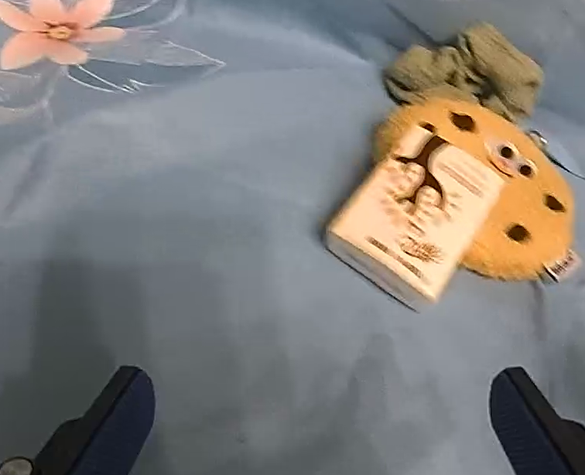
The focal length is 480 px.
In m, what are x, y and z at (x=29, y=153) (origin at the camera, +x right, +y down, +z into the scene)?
(-0.113, -0.036, 0.181)

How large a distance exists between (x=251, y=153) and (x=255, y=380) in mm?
114

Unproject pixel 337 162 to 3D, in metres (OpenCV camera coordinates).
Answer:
(0.023, -0.039, 0.244)

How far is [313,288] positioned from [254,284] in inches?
0.95

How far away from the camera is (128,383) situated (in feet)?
0.335

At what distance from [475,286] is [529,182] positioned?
3.04 inches

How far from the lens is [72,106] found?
0.747ft

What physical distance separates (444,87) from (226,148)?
160mm

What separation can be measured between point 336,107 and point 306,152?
0.169ft

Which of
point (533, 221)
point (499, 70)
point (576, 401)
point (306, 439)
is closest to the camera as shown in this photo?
point (306, 439)

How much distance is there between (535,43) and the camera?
0.924ft

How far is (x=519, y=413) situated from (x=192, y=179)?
0.163m

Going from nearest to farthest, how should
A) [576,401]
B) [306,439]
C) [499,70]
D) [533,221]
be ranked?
[306,439] → [576,401] → [533,221] → [499,70]

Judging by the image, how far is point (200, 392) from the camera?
152 millimetres

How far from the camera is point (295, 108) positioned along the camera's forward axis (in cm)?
26.1

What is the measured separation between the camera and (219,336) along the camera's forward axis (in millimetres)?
167

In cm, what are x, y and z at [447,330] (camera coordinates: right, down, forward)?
(6.6, 4.0, 19.3)

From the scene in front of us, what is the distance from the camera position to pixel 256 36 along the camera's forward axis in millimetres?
324

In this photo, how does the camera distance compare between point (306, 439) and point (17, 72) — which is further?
point (17, 72)

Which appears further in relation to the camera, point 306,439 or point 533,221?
point 533,221

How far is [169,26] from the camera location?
0.312m

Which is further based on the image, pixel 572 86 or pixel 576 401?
pixel 572 86

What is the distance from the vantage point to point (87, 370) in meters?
0.145
